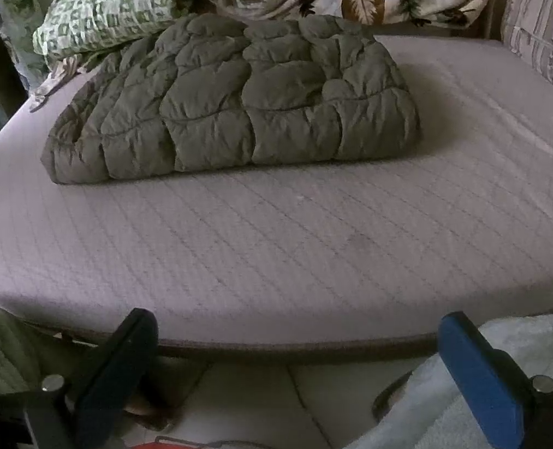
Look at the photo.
- Report the depth value at the point at x=501, y=282.
A. 6.4 cm
B. 3.1 cm
C. 13.2 cm
D. 27.2 cm
- D
- Find the distance between the point at x=206, y=169 and the camera.
A. 38.7 cm
B. 21.4 cm
- A
- How far does the camera sit from the point at x=516, y=309?
A. 50.5 cm
B. 26.1 cm
C. 97.6 cm
- B
- Say whether the point at x=285, y=156 sits closer to the lens than the point at x=412, y=236 does.
A. No
B. Yes
- A
- What is the depth value of the point at x=206, y=123?
A. 78.0 cm
B. 52.0 cm
C. 34.7 cm
- C
- If I drew a straight line from the point at x=285, y=156 to the point at x=516, y=309, how long would it be?
A. 140.8 cm
B. 64.7 cm
C. 306.4 cm
D. 29.7 cm
- D
- how far away is the point at x=373, y=150 from the camera in this shot
A. 16.3 cm
B. 24.6 cm
C. 37.1 cm
- C
